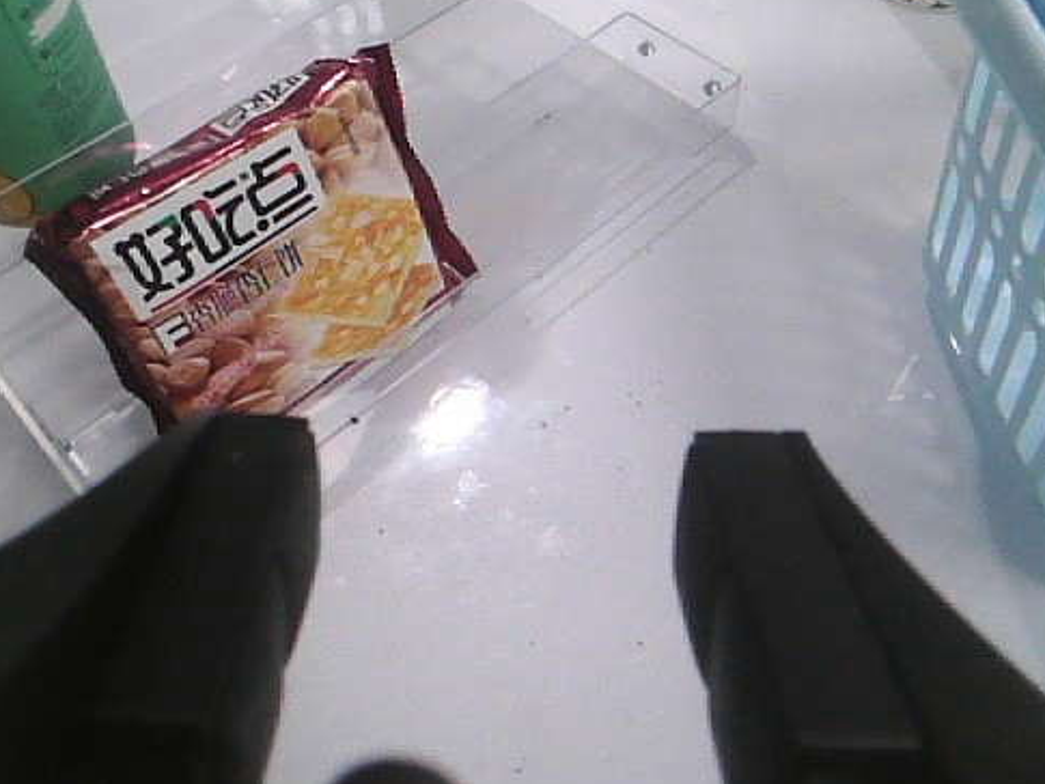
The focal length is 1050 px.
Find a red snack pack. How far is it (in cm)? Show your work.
Position in the image: (276, 253)
Opposite edges: (107, 350), (421, 165)
Apparent size = √((421 - 107)² + (350 - 165)²) = 364 px
Physical size ≈ 13.7 cm
Depth = focal length × physical size / apparent size = 1050 × 13.7 / 364 = 39.5 cm
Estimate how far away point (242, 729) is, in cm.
8.3
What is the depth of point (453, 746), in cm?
35.8
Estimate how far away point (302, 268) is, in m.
0.395
